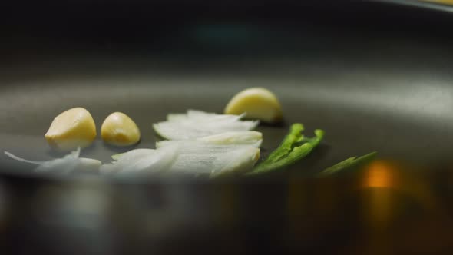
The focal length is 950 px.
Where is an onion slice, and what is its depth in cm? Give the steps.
Pixel: (62, 163)
Opposite edges: (4, 153), (100, 164)
Size in the image = √((100 − 4)² + (164 − 153)²) = 97 px
Physical size ≈ 4.0 cm
Distance from the camera = focal length × physical size ÷ size in the image = 950 × 4.0 ÷ 97 = 39.2 cm
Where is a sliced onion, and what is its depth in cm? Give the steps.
Pixel: (200, 125)
Opposite edges: (153, 127), (258, 121)
Size in the image = √((258 − 153)² + (127 − 121)²) = 105 px
Physical size ≈ 5.0 cm
Distance from the camera = focal length × physical size ÷ size in the image = 950 × 5.0 ÷ 105 = 45.2 cm
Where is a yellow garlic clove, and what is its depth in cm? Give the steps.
Pixel: (256, 105)
Opposite edges: (229, 101), (281, 109)
Size in the image = √((281 − 229)² + (109 − 101)²) = 53 px
Physical size ≈ 2.5 cm
Distance from the camera = focal length × physical size ÷ size in the image = 950 × 2.5 ÷ 53 = 44.8 cm
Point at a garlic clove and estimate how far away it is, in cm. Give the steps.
Pixel: (120, 130)
Opposite edges: (102, 124), (139, 137)
Size in the image = √((139 − 102)² + (137 − 124)²) = 39 px
Physical size ≈ 1.8 cm
Distance from the camera = focal length × physical size ÷ size in the image = 950 × 1.8 ÷ 39 = 43.8 cm
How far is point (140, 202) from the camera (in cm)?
28.5
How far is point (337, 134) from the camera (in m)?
0.451
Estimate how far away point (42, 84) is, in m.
0.501
